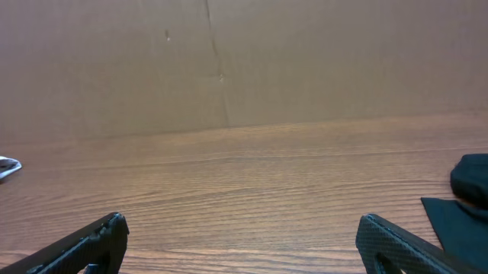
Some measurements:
So is the dark cloth @ (458, 220) left of the fingers, or right of them?
right
If the gripper moves 200 millimetres in the direction it points, is it still short of the dark cloth @ (458, 220), or not? True or false?
false
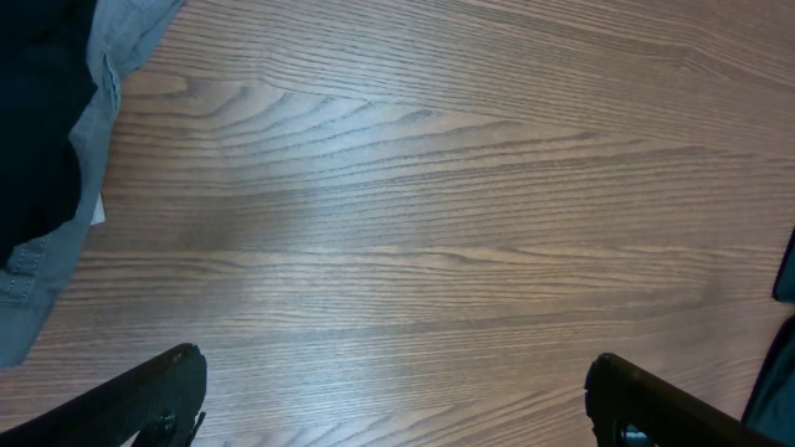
So is the dark cloth @ (47, 87) left of the fingers, or right of them?
left
If the gripper moves 300 millimetres in the direction it points, is it still short of the grey garment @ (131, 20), or not? True or false?
false
